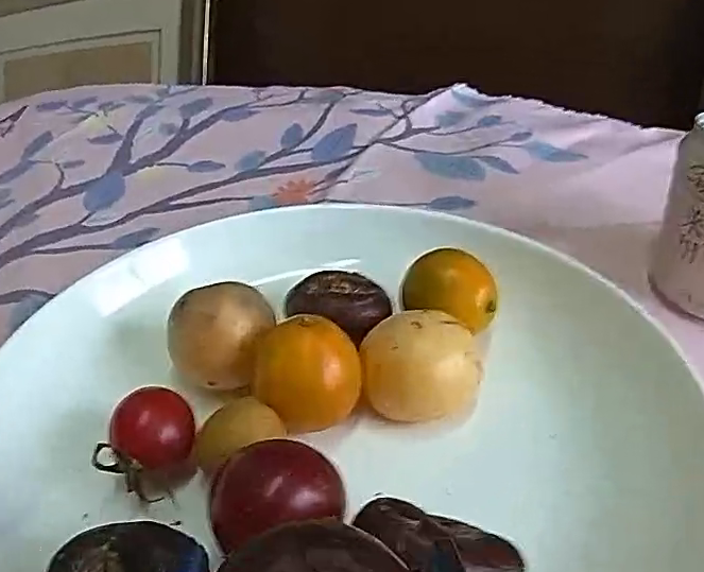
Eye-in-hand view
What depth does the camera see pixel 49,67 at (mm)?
1186
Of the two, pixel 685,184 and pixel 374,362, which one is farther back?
pixel 685,184
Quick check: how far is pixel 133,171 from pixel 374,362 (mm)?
289
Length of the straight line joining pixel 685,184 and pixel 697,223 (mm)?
19
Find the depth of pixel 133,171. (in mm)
435
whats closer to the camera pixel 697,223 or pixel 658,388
pixel 658,388
